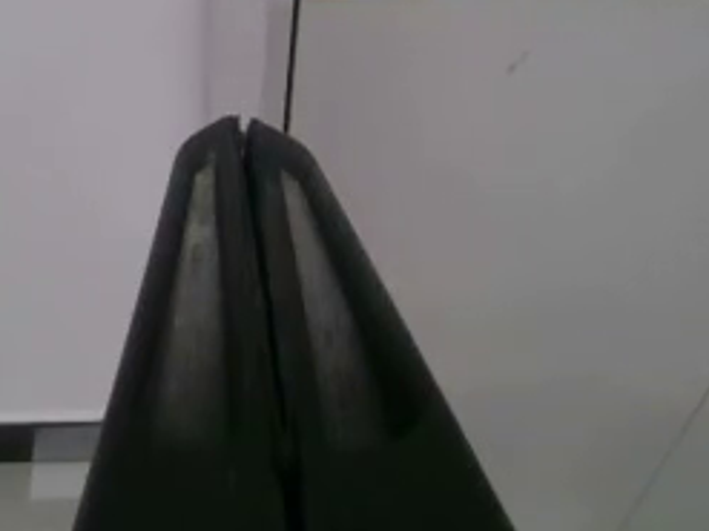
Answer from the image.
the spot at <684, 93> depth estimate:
13 in
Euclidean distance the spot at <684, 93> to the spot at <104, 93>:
14 in
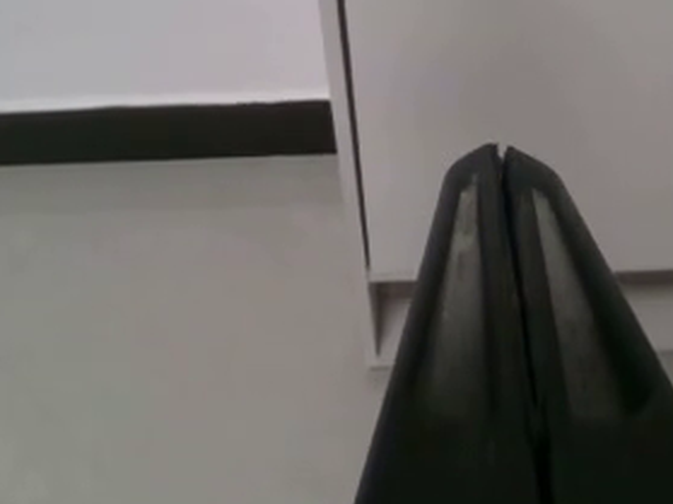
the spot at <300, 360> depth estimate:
24 in
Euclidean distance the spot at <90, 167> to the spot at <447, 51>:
18 in
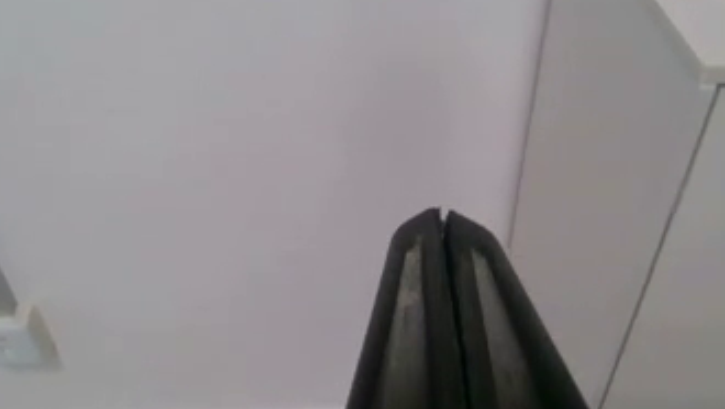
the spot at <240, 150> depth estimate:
23 in
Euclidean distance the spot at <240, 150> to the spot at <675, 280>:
14 in
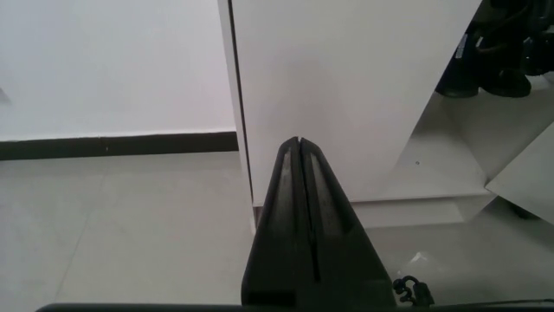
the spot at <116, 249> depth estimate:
21 in
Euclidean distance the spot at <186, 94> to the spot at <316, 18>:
15 in
